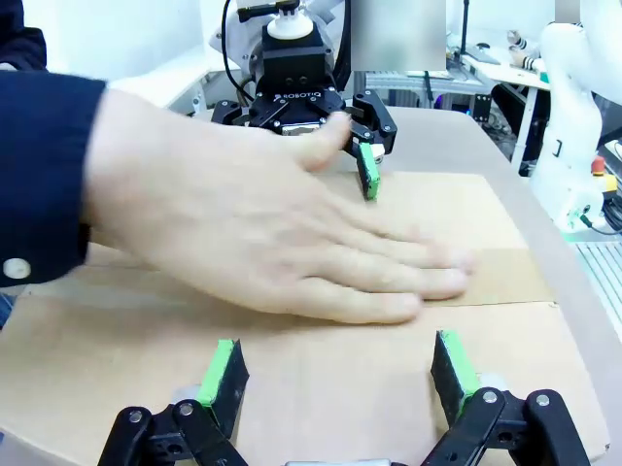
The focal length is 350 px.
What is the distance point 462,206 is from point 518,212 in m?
0.237

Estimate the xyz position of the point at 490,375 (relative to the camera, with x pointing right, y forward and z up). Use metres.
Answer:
(0.061, 0.103, -0.046)

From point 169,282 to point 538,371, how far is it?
0.203m

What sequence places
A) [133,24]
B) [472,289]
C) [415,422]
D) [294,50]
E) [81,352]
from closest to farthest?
[415,422] → [81,352] → [472,289] → [294,50] → [133,24]

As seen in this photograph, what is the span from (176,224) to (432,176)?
0.217m

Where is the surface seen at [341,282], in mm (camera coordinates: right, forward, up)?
(15, 170, -21)

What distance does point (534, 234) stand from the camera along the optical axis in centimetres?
37.9

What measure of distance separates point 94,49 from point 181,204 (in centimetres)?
176.2

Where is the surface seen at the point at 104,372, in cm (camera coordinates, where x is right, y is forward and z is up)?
(-9.7, 13.8, -6.3)

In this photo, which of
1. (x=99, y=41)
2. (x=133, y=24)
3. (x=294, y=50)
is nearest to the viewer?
(x=294, y=50)

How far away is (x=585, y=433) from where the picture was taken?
10.2 centimetres

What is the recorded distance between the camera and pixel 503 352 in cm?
14.5

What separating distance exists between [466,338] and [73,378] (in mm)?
194

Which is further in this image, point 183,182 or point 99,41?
point 99,41

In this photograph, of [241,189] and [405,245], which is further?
[405,245]

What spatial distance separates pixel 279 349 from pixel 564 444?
12.4 cm

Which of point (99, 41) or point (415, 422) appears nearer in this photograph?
point (415, 422)

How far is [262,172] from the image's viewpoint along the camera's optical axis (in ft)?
0.505

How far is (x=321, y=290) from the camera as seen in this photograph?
0.161 metres

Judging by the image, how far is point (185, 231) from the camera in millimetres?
135

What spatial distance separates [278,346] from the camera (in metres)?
0.160

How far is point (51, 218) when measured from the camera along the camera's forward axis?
0.338 feet

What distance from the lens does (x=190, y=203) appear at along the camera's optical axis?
13.4 centimetres
